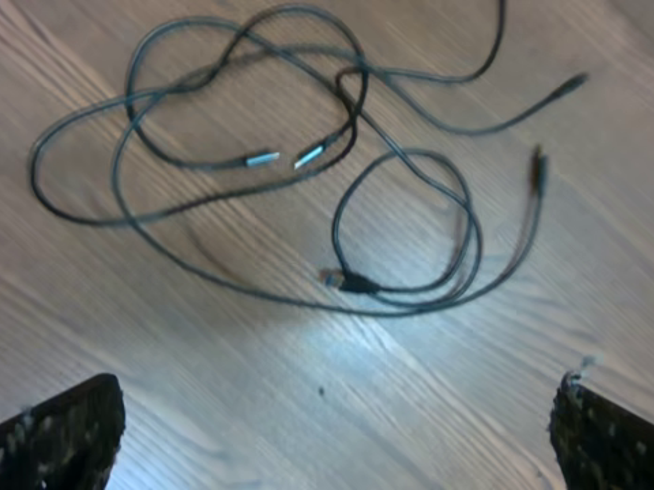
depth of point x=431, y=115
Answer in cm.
about 39.3 cm
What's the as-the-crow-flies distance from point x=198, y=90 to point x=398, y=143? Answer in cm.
about 17.7 cm
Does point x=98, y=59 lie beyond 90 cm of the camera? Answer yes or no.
no
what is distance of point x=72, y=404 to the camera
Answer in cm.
about 7.9 cm
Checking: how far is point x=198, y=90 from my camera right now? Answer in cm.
about 37.7 cm
